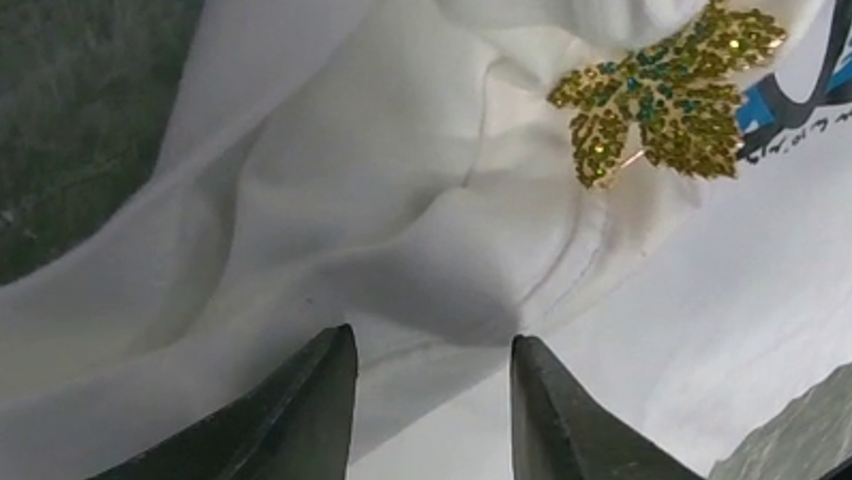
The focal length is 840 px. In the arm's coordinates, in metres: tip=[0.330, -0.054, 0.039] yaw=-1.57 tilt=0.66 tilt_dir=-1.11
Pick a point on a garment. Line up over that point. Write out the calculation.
Garment: at (382, 159)
Going straight down, the gripper lands at: (395, 312)
Error right in the picture ~ 0.005 m
Error up in the picture ~ 0.026 m
Picture right, in the arm's axes = (cos(yaw), sin(yaw)) = (cos(-1.57), sin(-1.57)) = (0.001, -1.000)
Picture up, in the arm's axes = (-sin(yaw), cos(yaw)) = (1.000, 0.001)
Move = error right * picture right + error up * picture up = 0.005 * (0.001, -1.000) + 0.026 * (1.000, 0.001) = (0.026, -0.005) m
Goal = tip + move = (0.330, -0.054) + (0.026, -0.005) = (0.356, -0.059) m
Distance to move = sqrt(0.026**2 + (-0.005)**2) = 0.026 m
Lined up before the move (within 0.02 m)? 0.026 >= 0.02, so no
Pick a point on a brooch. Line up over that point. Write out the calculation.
Brooch: at (668, 88)
Going straight down, the gripper lands at: (395, 312)
Error right in the picture ~ 0.052 m
Error up in the picture ~ 0.037 m
Picture right, in the arm's axes = (cos(yaw), sin(yaw)) = (cos(-1.57), sin(-1.57)) = (0.001, -1.000)
Picture up, in the arm's axes = (-sin(yaw), cos(yaw)) = (1.000, 0.001)
Move = error right * picture right + error up * picture up = 0.052 * (0.001, -1.000) + 0.037 * (1.000, 0.001) = (0.037, -0.052) m
Goal = tip + move = (0.330, -0.054) + (0.037, -0.052) = (0.367, -0.106) m
Distance to move = sqrt(0.037**2 + (-0.052)**2) = 0.064 m
Lined up before the move (within 0.02 m)? 0.064 >= 0.02, so no
